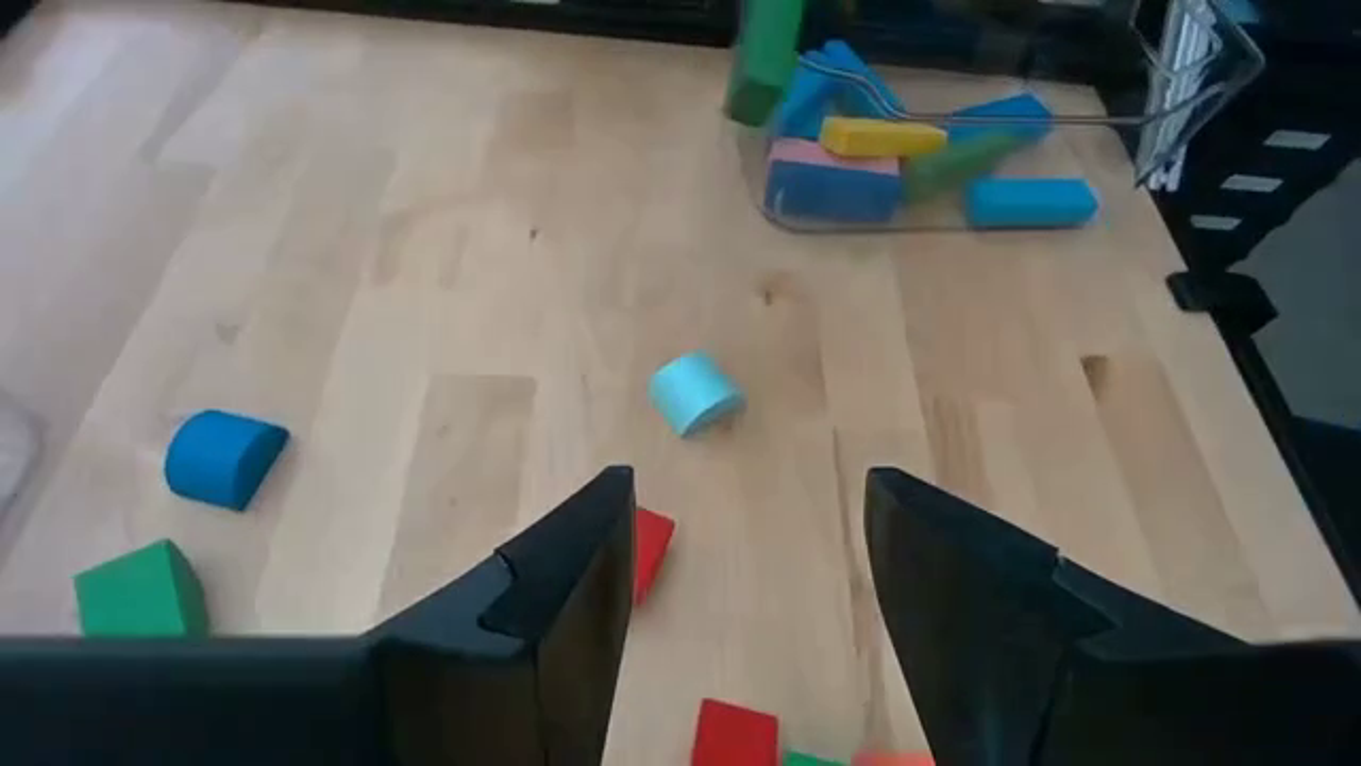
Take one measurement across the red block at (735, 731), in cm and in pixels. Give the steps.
True size ≈ 2.9 cm
Opposite edges: (696, 731), (777, 731)
Size in the image = 777 − 696 = 81 px
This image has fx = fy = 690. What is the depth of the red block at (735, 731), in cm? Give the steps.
Distance = focal length × true size ÷ size in the image = 690 × 2.9 ÷ 81 = 24.7 cm
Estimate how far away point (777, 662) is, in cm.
26.7
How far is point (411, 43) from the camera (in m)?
0.45
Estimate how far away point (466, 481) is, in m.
0.29
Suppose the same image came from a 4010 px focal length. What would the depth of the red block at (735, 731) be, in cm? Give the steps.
Distance = focal length × true size ÷ size in the image = 4010 × 2.9 ÷ 81 = 143.6 cm
